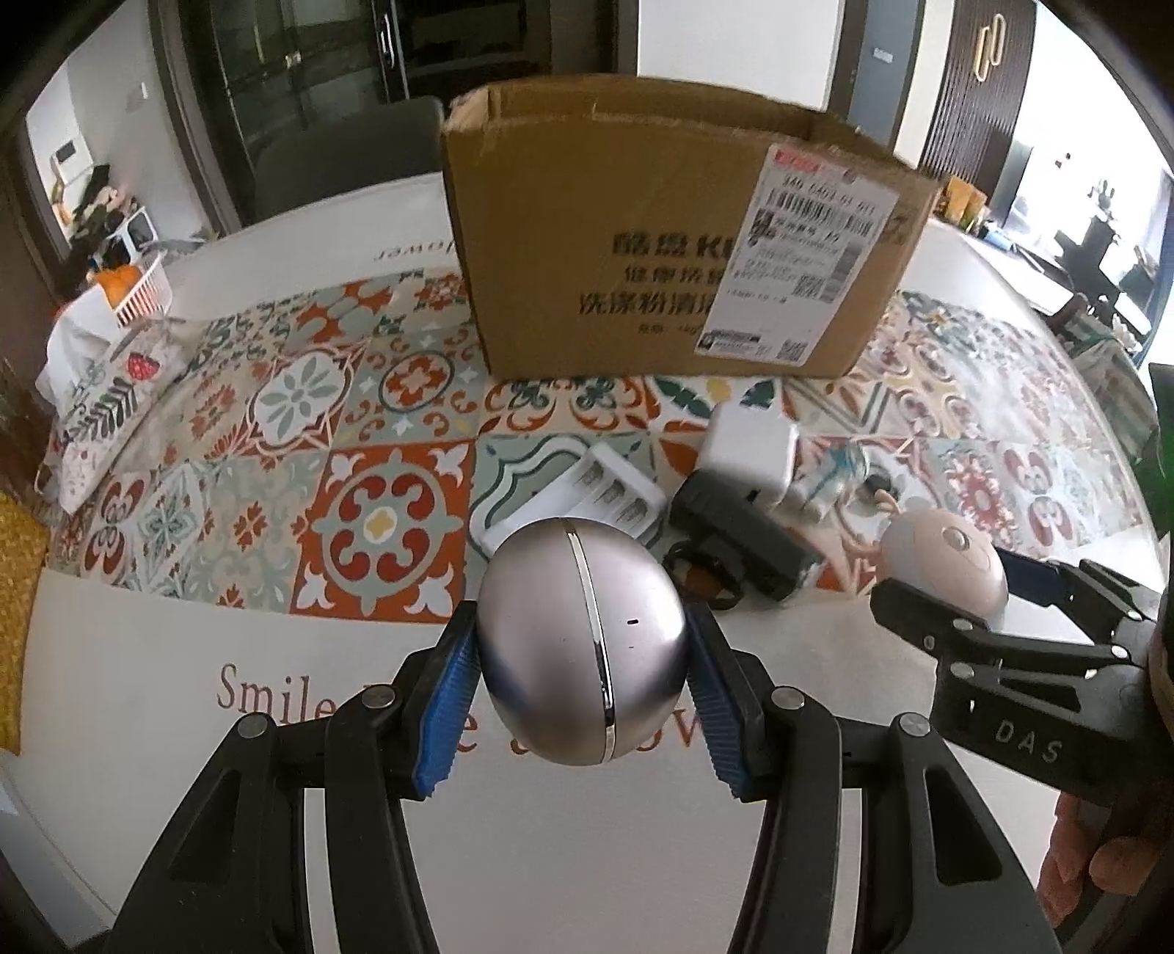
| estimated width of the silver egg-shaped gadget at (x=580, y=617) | 1.9 inches |
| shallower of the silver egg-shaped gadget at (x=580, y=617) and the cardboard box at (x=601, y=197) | The silver egg-shaped gadget |
